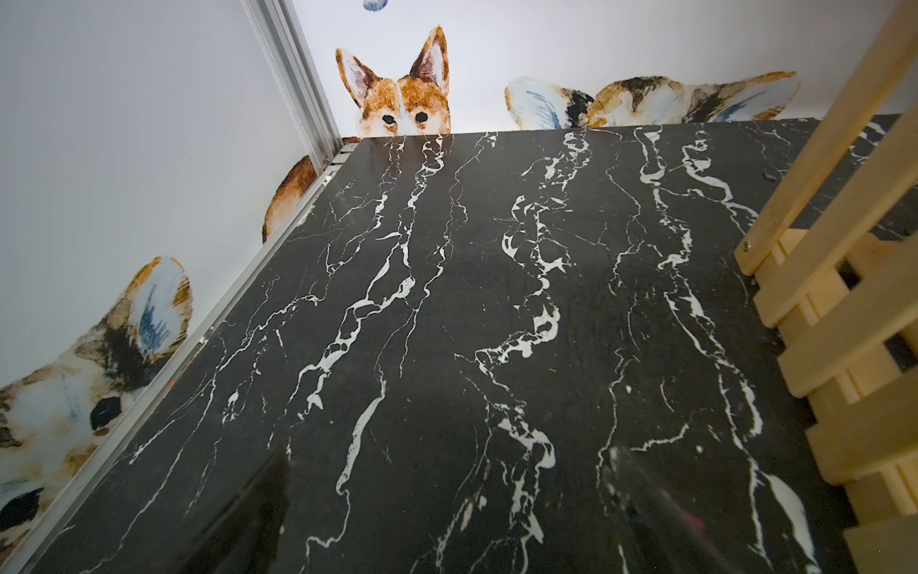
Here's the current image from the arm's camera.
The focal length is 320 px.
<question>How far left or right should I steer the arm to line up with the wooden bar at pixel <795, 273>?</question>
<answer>About 17.8 cm to the right.</answer>
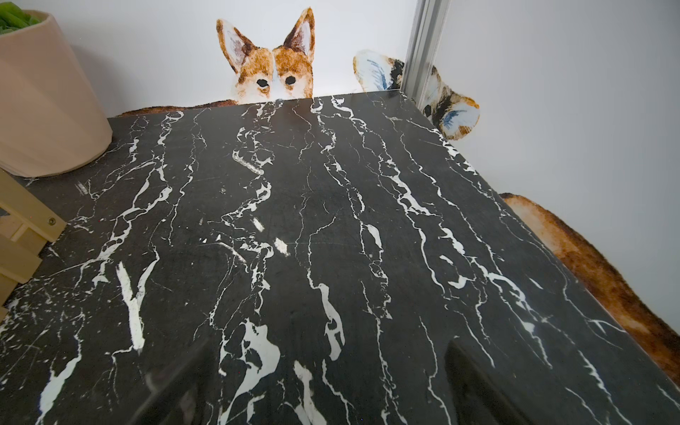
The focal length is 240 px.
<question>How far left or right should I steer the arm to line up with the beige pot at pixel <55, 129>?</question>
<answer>About 28.6 cm to the left.</answer>
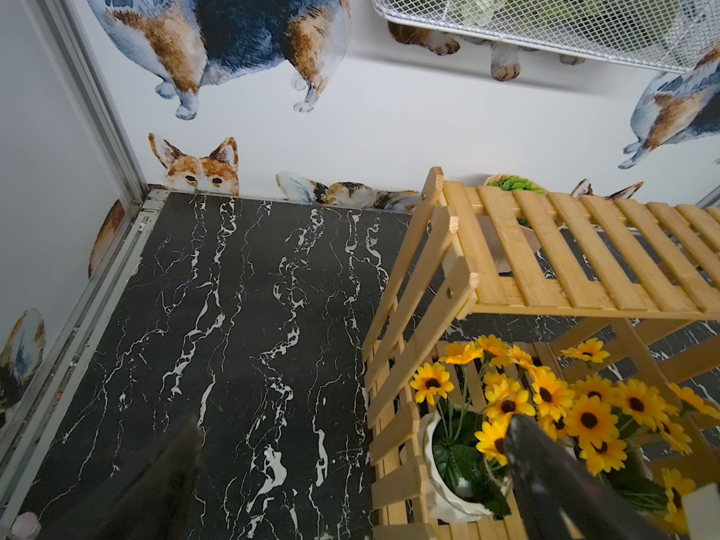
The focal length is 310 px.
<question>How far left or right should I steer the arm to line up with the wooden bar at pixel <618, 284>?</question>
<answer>About 16.5 cm to the right.</answer>
